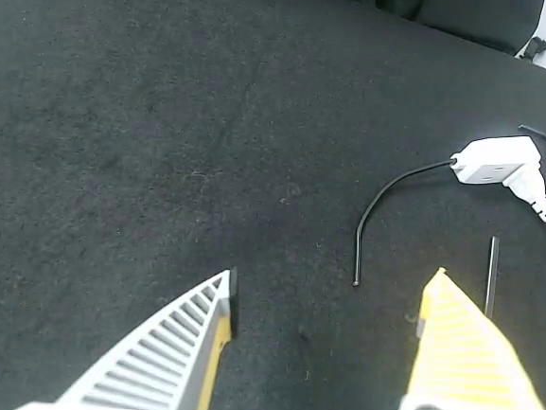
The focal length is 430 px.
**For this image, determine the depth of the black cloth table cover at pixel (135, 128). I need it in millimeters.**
266

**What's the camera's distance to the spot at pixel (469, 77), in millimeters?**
378

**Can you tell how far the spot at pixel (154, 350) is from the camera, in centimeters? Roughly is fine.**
9

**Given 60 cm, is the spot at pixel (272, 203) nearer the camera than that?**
Yes.

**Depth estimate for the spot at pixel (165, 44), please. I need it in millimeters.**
316

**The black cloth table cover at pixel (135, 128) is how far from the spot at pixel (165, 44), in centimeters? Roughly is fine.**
9

